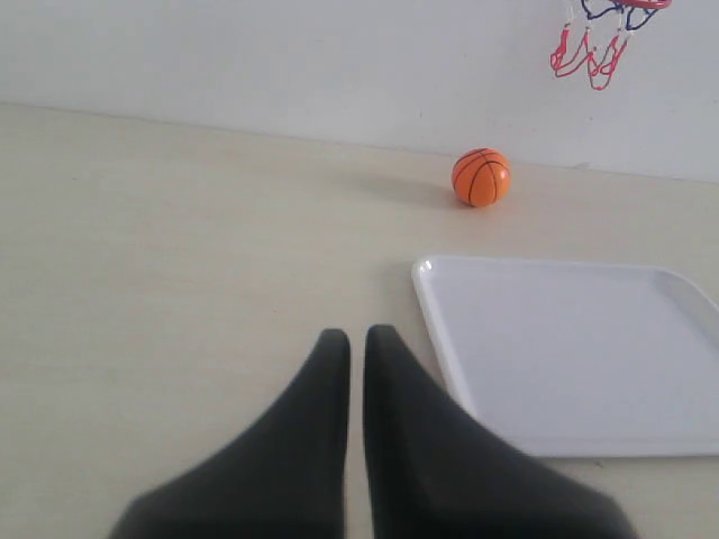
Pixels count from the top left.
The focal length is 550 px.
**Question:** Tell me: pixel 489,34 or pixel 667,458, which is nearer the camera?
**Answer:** pixel 667,458

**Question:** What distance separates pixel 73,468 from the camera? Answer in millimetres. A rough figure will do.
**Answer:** 293

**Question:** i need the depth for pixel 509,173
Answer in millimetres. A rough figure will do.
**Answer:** 583

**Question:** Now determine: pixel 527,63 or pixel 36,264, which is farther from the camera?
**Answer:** pixel 527,63

